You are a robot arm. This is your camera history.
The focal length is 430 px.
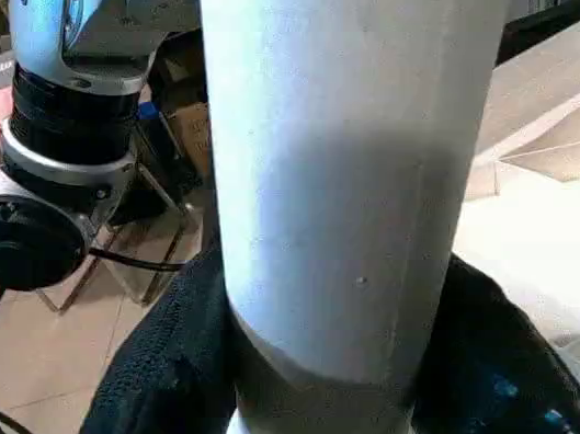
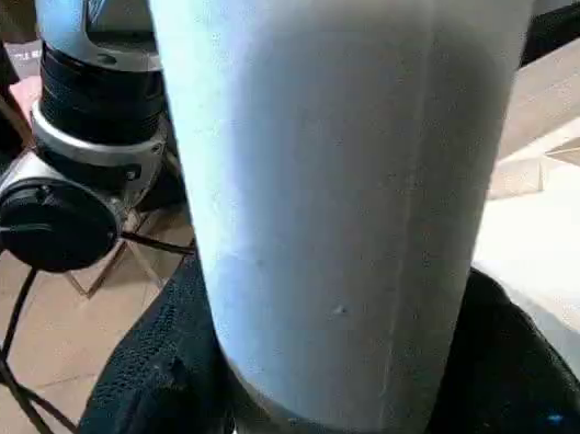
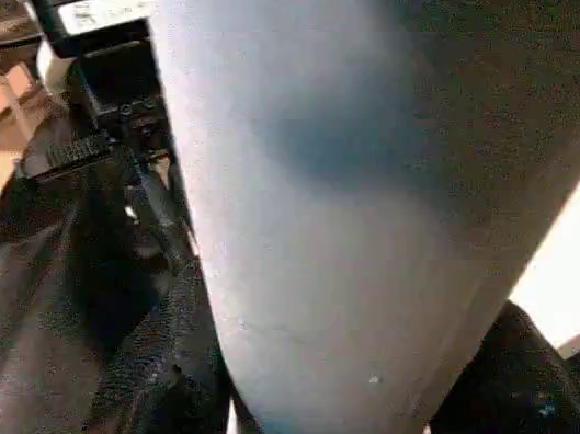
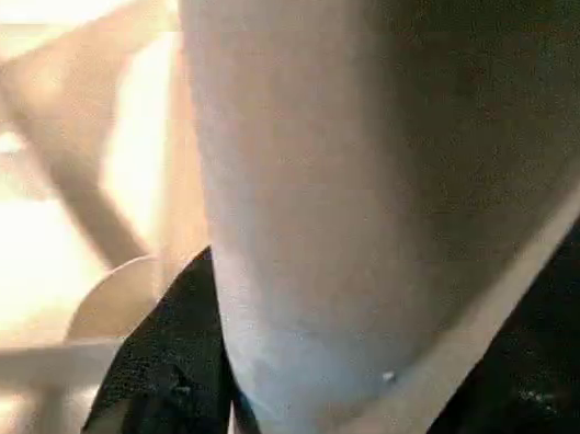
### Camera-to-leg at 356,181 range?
Approximately 4.2 centimetres.

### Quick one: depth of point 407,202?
Roughly 4.3 centimetres.

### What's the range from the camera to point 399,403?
It's roughly 6.7 centimetres from the lens.

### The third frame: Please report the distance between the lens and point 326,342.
6.0 centimetres or so.

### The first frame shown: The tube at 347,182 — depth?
The depth is 5.7 centimetres.

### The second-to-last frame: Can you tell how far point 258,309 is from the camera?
Roughly 6.1 centimetres from the viewpoint.

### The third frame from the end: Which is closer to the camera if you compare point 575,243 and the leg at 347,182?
I'd say the leg at 347,182.

